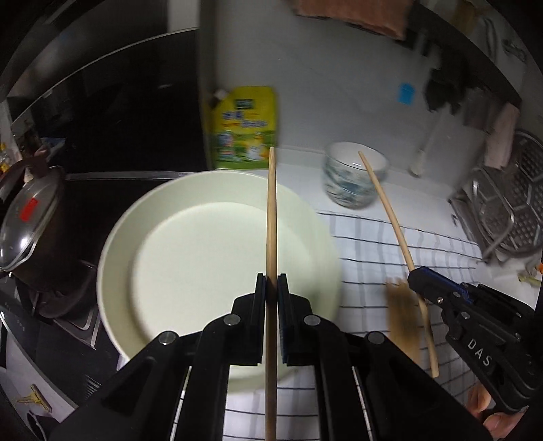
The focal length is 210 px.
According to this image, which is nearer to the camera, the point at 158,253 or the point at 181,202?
the point at 158,253

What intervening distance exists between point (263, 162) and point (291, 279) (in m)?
0.26

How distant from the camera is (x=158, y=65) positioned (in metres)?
0.22

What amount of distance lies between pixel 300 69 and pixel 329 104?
0.306ft

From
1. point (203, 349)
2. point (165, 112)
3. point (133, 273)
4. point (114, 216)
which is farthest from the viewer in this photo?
point (114, 216)

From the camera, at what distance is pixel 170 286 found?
0.24 m

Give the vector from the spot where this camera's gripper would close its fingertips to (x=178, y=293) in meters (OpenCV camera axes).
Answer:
(-0.119, 0.050, 0.108)

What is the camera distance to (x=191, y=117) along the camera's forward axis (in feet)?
1.01

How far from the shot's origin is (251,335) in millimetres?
72

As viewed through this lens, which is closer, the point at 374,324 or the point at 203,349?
the point at 203,349

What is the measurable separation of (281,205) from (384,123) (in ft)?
0.98

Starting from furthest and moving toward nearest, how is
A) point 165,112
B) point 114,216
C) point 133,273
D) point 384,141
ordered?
1. point 384,141
2. point 114,216
3. point 165,112
4. point 133,273

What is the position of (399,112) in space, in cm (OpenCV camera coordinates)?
(27.1, -24.4, 32.6)

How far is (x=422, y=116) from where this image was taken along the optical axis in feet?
1.04

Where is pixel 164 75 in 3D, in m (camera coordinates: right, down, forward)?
(-0.175, -0.249, 0.238)

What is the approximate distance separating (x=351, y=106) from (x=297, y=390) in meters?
0.48

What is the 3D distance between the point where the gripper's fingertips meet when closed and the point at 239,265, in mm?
148

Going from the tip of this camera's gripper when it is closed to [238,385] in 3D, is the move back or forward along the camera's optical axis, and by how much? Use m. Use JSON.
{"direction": "forward", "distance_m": 0.030}

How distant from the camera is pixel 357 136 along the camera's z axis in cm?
39.0

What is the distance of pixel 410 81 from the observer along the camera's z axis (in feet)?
0.87

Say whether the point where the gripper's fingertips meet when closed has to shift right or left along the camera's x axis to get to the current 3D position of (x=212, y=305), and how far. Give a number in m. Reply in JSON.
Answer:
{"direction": "left", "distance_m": 0.072}

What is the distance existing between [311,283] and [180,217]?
221 mm

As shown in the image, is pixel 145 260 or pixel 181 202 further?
pixel 181 202

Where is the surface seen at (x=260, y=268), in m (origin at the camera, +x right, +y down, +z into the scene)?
(-0.015, 0.054, 0.272)

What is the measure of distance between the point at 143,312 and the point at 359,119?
50.2cm

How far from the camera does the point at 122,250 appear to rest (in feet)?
0.76

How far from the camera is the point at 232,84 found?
1.075ft
